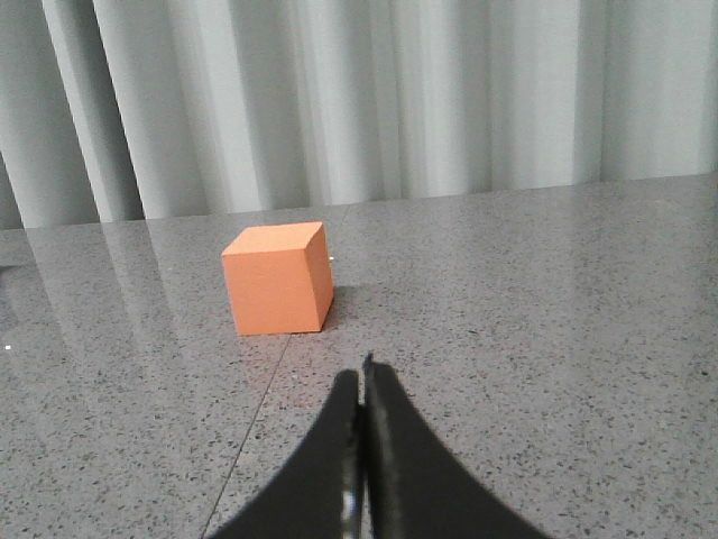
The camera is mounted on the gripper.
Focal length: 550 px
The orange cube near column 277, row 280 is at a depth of 37.4 cm.
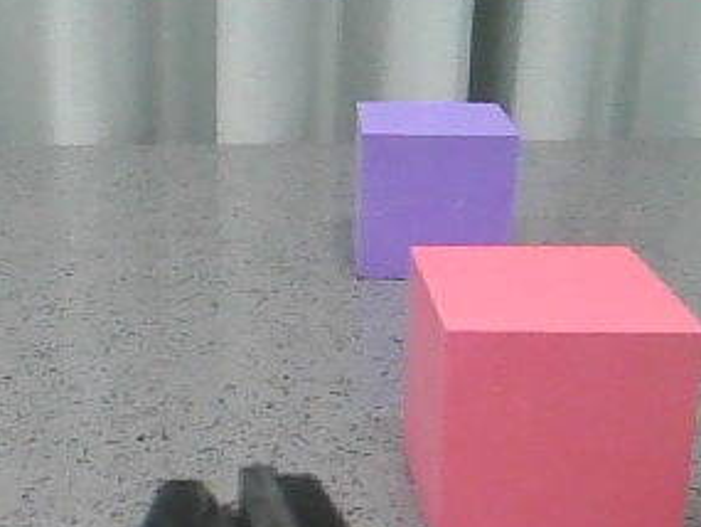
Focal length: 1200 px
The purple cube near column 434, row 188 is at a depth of 47.8 cm.
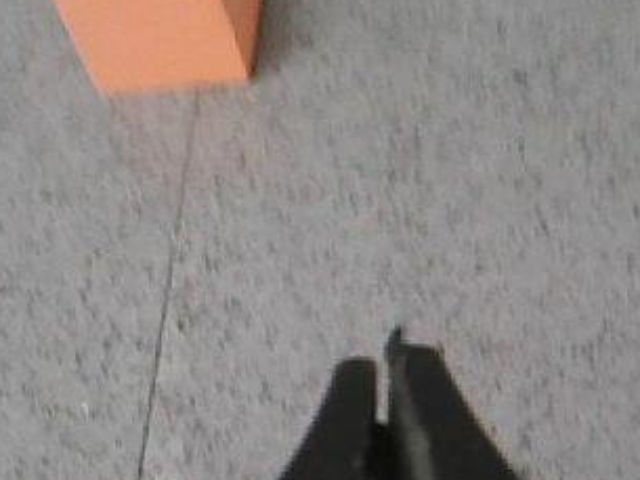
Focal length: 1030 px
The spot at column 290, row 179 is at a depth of 36.4 cm.
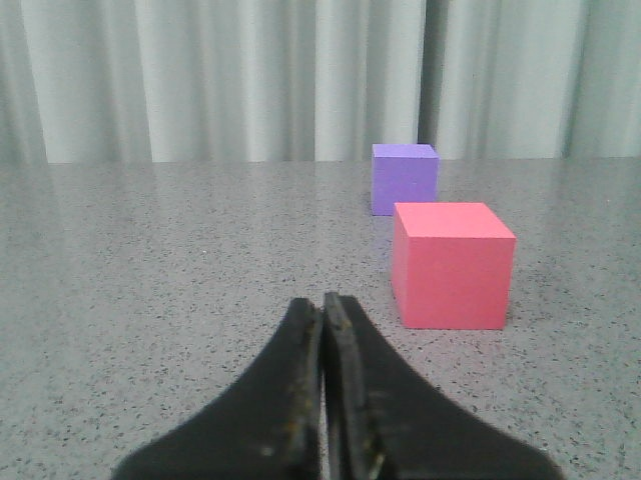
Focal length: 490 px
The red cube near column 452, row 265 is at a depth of 28.2 cm.
